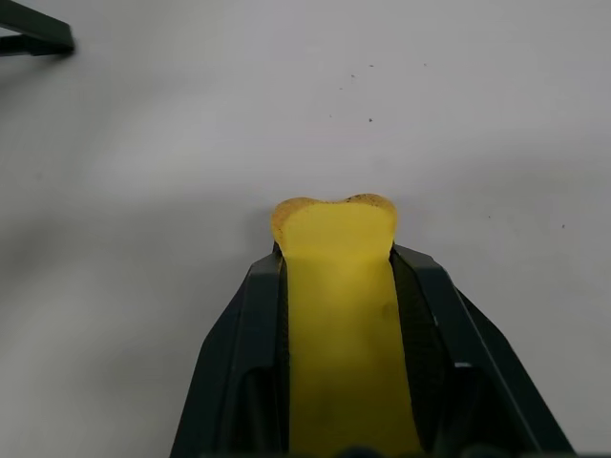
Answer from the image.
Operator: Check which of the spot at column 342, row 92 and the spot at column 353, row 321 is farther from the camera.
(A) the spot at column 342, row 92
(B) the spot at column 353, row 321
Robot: (A) the spot at column 342, row 92
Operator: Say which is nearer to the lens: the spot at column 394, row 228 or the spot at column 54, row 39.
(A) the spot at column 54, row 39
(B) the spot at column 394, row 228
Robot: (B) the spot at column 394, row 228
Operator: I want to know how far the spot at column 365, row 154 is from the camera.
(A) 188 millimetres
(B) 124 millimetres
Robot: (B) 124 millimetres
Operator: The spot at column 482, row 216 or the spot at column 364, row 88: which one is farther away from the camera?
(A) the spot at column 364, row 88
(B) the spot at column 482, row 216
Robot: (A) the spot at column 364, row 88
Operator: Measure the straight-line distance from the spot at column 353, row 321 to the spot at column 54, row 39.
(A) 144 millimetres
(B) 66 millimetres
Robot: (A) 144 millimetres
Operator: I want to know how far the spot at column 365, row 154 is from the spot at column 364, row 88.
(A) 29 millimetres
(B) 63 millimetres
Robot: (A) 29 millimetres
